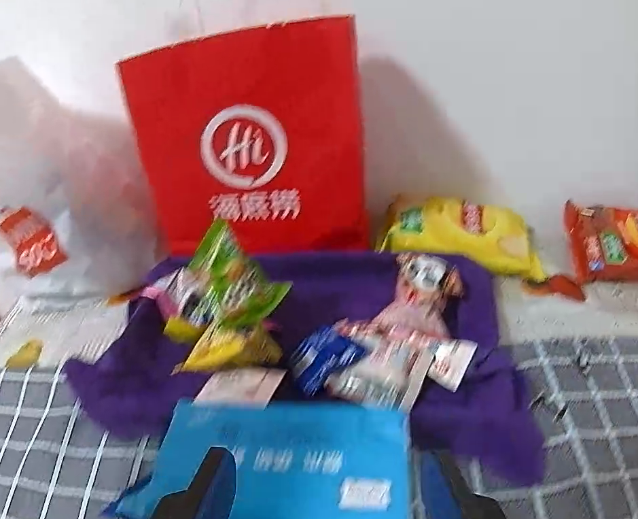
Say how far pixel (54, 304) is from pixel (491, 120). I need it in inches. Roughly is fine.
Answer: ~24 in
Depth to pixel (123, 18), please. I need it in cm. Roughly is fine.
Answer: ~43 cm
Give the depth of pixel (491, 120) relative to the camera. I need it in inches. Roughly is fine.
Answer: ~19 in
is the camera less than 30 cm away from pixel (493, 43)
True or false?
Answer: false
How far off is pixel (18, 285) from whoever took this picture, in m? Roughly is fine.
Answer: ~0.45 m
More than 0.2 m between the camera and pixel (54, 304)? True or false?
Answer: true
